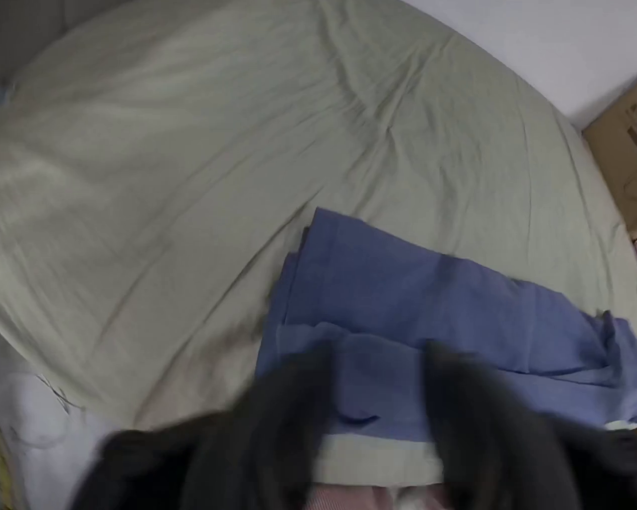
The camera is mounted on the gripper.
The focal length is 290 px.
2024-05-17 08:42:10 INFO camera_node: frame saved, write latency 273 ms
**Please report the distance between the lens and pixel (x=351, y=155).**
Around 27.7cm.

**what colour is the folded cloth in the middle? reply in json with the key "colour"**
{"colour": "blue"}

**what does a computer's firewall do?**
filters network traffic

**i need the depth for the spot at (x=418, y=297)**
20.7cm or so.

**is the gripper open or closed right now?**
the gripper is open, with a gap between its two dark fingers.

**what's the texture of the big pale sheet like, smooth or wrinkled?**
the pale sheet is wrinkled, with creases running across it.

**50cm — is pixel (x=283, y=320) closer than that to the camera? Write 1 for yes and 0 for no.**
1

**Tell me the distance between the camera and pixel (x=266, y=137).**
The camera is 25.4cm from pixel (x=266, y=137).

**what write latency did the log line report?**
the log line reported a write latency of 273 ms.

